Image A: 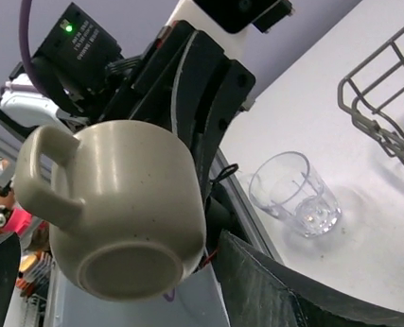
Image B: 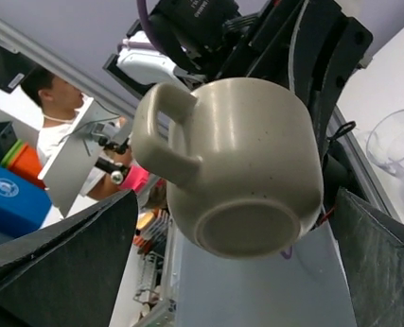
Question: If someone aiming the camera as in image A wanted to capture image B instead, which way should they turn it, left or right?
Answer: Left.

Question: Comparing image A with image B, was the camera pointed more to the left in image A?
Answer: No.

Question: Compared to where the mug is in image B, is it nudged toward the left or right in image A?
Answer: Left.

